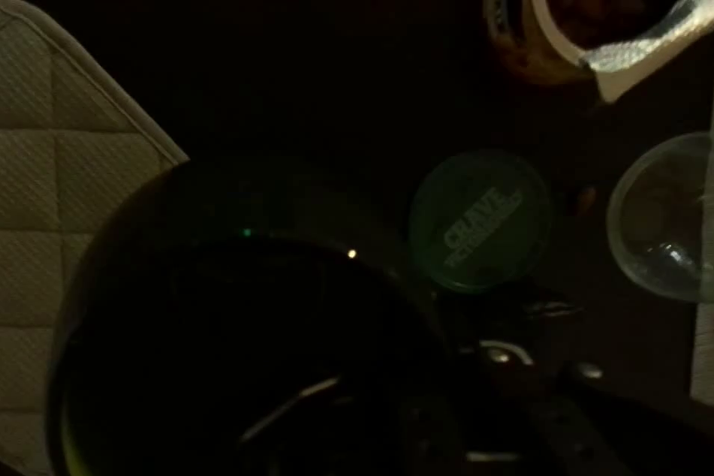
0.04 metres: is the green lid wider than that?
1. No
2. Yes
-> 2
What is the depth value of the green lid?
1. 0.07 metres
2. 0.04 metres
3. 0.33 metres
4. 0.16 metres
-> 3
